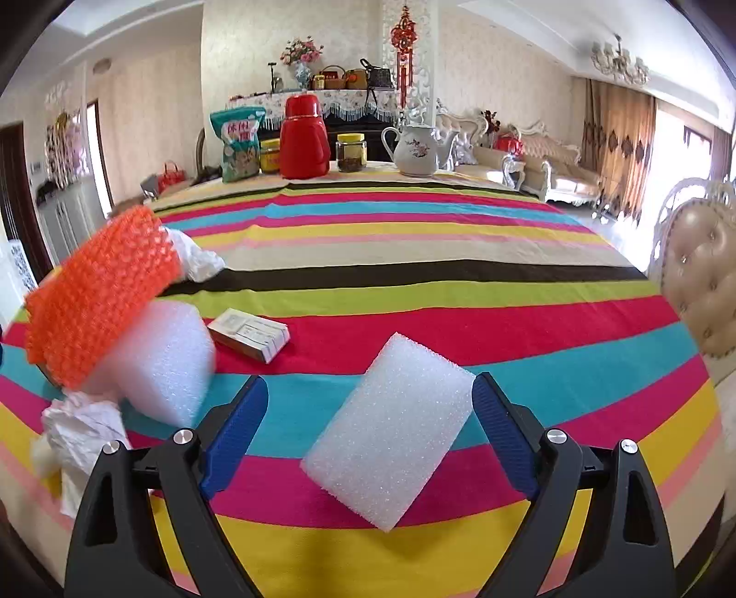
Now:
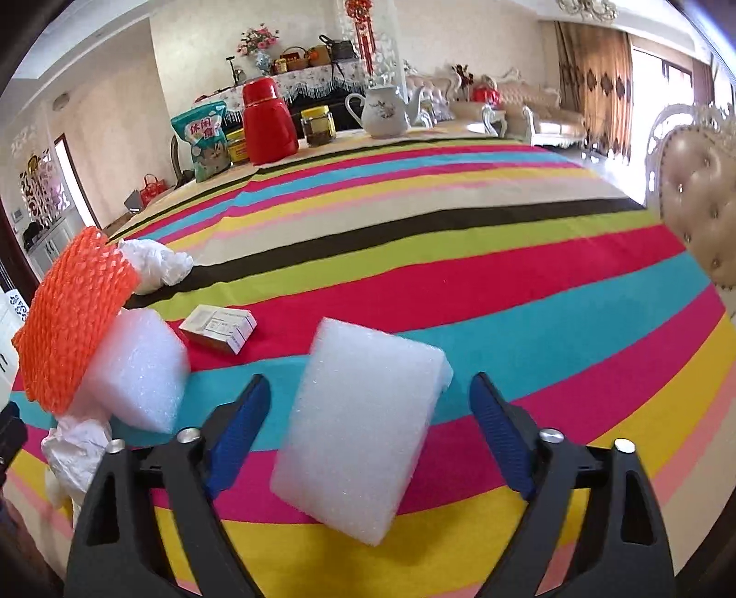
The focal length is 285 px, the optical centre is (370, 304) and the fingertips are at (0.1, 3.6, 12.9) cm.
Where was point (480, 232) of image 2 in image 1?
[498, 286]
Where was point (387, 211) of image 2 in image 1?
[414, 251]
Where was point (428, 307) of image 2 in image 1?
[449, 349]
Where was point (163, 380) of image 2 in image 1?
[191, 375]
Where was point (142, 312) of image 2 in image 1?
[180, 304]
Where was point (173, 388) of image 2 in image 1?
[199, 385]
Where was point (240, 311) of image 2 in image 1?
[275, 323]
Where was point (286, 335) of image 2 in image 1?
[317, 353]
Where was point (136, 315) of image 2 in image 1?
[172, 306]
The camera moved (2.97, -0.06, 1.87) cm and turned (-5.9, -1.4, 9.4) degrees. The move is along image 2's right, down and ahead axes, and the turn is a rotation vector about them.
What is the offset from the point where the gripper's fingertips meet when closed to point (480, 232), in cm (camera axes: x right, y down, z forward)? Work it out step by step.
In image 1: (498, 286)
Lens distortion: too large to triangulate
Estimated depth ~ 25.4 cm
Right of the camera ~ 10.6 cm
Down from the camera ~ -6.9 cm
From the fingertips = (right, down, depth) - fingertips = (10.6, -6.9, 25.4) - (0.1, 3.6, 12.9) = (10.5, -10.5, 12.5) cm
If I closed now, would that point be between the fingertips? no
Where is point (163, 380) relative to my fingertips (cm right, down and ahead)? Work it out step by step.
In image 1: (191, 375)
Lens distortion: too large to triangulate
Estimated depth ~ 14.7 cm
Right of the camera ~ -13.8 cm
Down from the camera ~ 5.1 cm
From the fingertips = (right, down, depth) - fingertips = (-13.8, 5.1, 14.7) - (0.1, 3.6, 12.9) = (-13.9, 1.5, 1.8) cm
If I closed now, would that point be between the fingertips? no
